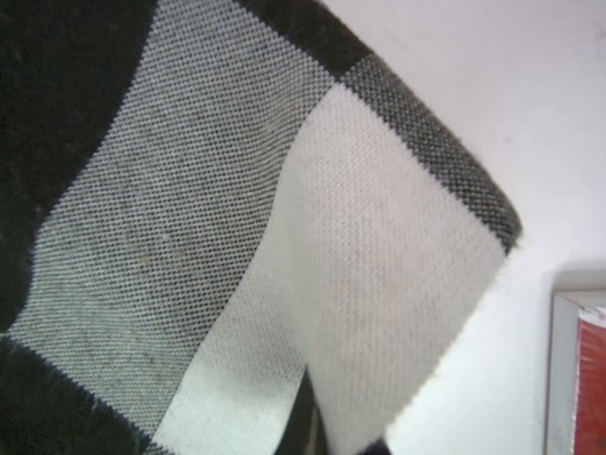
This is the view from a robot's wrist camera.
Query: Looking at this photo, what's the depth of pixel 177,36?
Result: It's about 9.7cm away.
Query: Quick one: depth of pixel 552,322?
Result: Approximately 10.8cm.
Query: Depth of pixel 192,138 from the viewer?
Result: 9.9cm, roughly.
